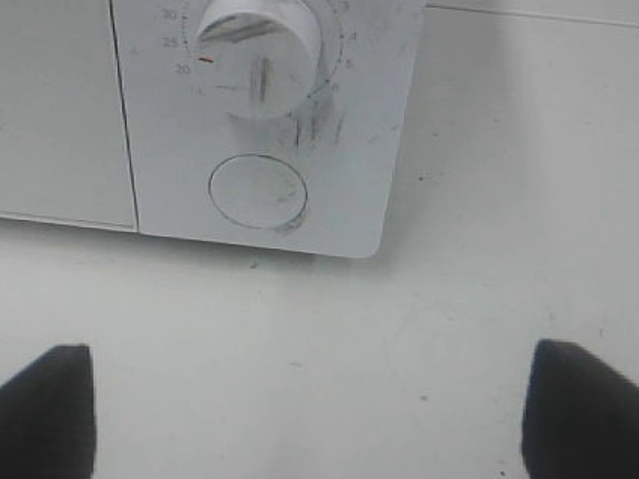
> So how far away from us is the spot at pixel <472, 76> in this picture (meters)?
0.435 meters
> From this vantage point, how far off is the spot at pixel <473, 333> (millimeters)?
296 millimeters
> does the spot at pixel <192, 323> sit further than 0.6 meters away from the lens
nope
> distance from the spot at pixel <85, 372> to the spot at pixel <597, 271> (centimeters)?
26.2 centimeters
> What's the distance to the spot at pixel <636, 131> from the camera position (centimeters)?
40.7 centimeters
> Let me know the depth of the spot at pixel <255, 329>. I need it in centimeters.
28.8 centimeters
